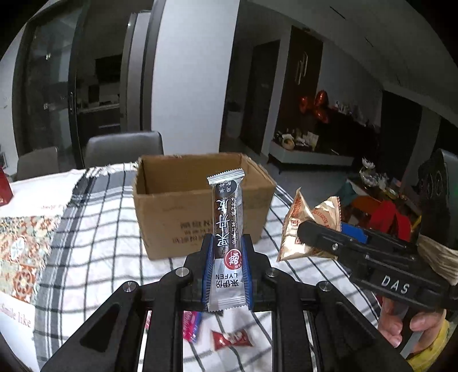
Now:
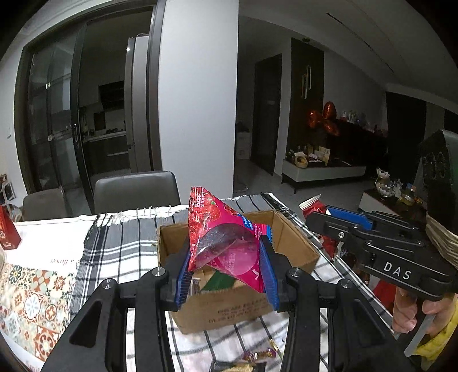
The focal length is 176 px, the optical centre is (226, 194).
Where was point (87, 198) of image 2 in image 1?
[77, 165]
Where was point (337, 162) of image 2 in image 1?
[324, 149]
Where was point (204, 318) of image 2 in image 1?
[167, 232]
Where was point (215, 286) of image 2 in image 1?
hidden
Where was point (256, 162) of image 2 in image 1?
[244, 141]
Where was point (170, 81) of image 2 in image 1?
[166, 55]
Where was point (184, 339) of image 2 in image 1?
[149, 265]
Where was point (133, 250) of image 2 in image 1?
[116, 194]
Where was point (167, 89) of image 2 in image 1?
[163, 62]
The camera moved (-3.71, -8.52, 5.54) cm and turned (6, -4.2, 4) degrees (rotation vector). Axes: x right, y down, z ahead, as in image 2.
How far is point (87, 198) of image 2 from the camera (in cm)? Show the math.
Same point in image 1: (77, 165)
Lens distortion: too large to triangulate
Estimated depth ≈ 126.0 cm
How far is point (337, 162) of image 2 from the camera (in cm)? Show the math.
Same point in image 1: (324, 149)
Lens distortion: too large to triangulate
Estimated depth ≈ 254.3 cm
